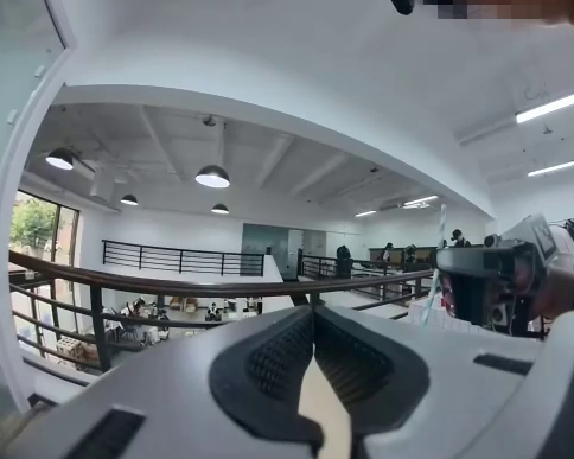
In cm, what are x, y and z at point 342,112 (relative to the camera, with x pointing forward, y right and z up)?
(135.2, 46.4, 104.9)

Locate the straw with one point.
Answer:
(441, 230)

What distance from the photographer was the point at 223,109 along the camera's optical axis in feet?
3.67

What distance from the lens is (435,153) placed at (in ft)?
6.57

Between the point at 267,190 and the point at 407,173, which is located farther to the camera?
the point at 267,190

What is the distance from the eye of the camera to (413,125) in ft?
6.03

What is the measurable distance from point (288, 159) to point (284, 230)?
3347 mm

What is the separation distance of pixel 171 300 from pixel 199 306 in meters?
1.42

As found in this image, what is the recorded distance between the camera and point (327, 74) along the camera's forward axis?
136.5 cm

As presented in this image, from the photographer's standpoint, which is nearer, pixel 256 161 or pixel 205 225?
pixel 256 161

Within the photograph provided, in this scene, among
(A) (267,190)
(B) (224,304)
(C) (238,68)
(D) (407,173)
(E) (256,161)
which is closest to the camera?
(C) (238,68)

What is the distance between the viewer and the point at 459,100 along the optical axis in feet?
5.21

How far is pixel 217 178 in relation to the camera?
2.51m

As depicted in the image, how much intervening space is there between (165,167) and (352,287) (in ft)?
19.82

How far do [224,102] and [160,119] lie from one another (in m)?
3.25

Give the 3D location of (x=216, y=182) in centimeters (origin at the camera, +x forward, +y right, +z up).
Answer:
(264.7, -109.0, 71.4)

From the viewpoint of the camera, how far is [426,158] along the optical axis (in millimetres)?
1835

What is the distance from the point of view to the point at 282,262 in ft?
24.38
